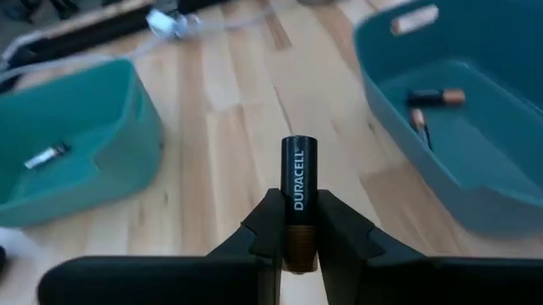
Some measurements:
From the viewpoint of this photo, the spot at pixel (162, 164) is 30.4 cm away.
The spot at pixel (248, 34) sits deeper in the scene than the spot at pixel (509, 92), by 17.5 cm.
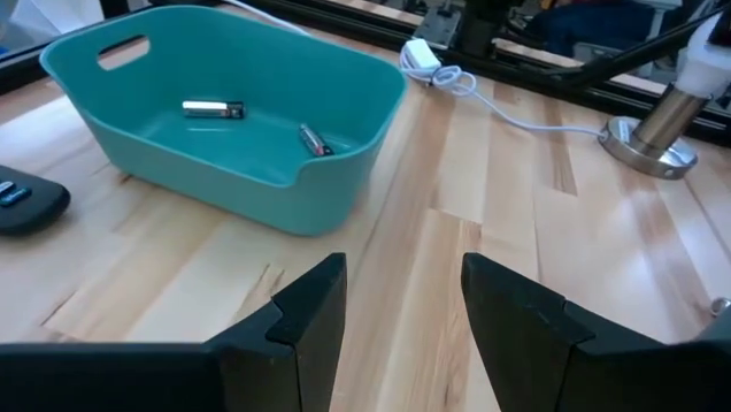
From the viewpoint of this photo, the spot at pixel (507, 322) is 7.8 cm away.
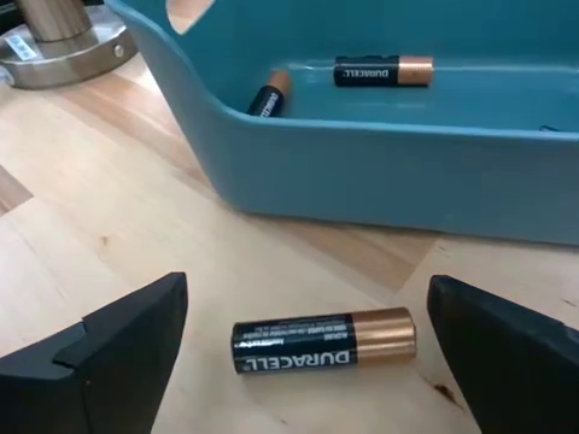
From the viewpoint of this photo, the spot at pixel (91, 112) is 20.4 cm away.
